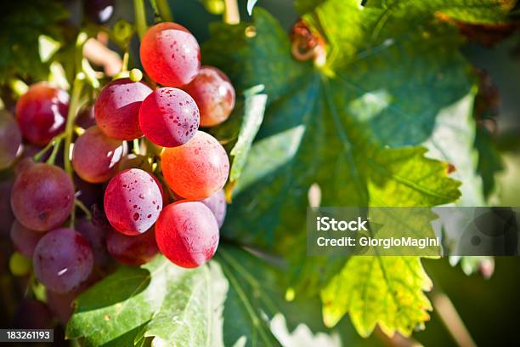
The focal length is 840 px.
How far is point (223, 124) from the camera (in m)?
0.278
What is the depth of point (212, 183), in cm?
25.2
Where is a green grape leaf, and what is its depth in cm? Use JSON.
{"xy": [333, 129], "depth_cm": 31.2}
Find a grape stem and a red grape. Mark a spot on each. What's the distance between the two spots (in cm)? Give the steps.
Grape stem: at (71, 119), depth: about 27.9 cm
Red grape: at (42, 196), depth: about 26.1 cm
Offset across the image: about 2.5 cm
Depth offset = 27.9 - 26.1 = 1.8 cm
Distance = sqrt(offset across the image^2 + depth offset^2) = sqrt(2.5^2 + 1.8^2) = 3.1 cm
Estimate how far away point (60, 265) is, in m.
0.261
